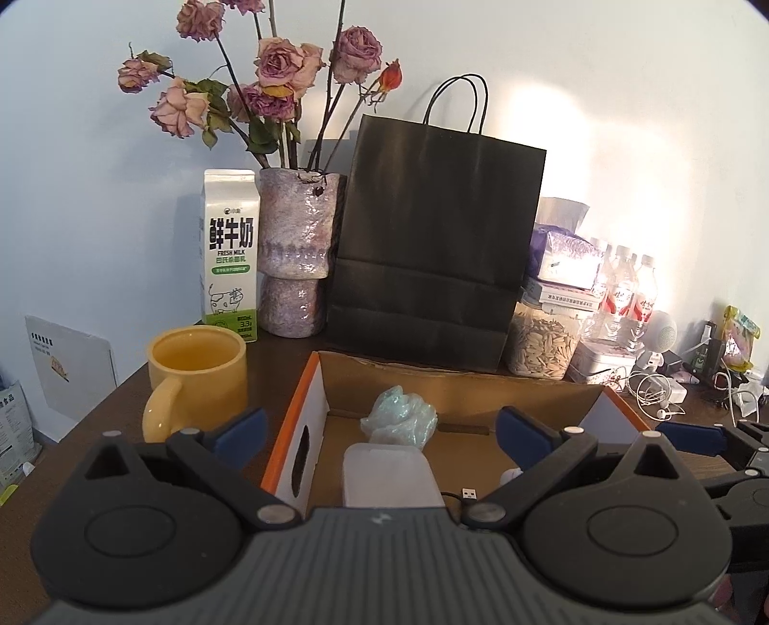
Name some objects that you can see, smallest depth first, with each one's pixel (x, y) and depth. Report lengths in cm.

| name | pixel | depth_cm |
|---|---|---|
| white plastic container | [374, 475] | 22.9 |
| yellow mug | [198, 373] | 26.1 |
| dried rose | [279, 62] | 29.7 |
| crumpled plastic bag | [396, 417] | 29.9 |
| dried rose | [176, 108] | 30.1 |
| dried rose | [390, 78] | 30.1 |
| dried rose | [358, 52] | 31.2 |
| dried rose | [135, 74] | 31.5 |
| dried rose | [262, 104] | 33.1 |
| milk carton | [229, 222] | 41.0 |
| dried rose | [234, 102] | 41.1 |
| black paper bag | [437, 224] | 46.1 |
| white cable | [647, 397] | 47.5 |
| jar of sunflower seeds | [543, 338] | 49.1 |
| white plastic container | [590, 357] | 49.1 |
| clear plastic bottle | [617, 303] | 53.6 |
| clear plastic bottle | [604, 277] | 55.1 |
| clear plastic bottle | [633, 326] | 55.5 |

